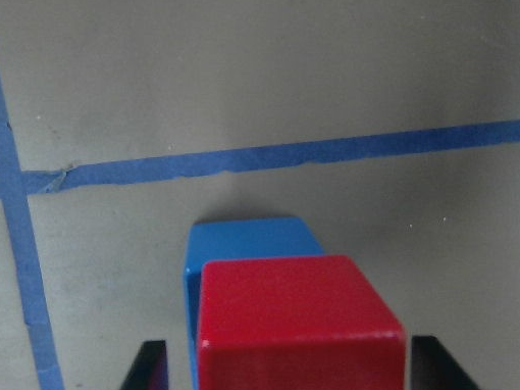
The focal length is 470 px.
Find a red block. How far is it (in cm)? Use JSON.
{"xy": [303, 346], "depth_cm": 10.8}
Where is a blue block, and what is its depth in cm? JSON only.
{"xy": [273, 237], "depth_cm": 17.9}
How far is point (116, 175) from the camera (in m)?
0.193
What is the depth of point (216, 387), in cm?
10.8
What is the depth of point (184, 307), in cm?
20.8
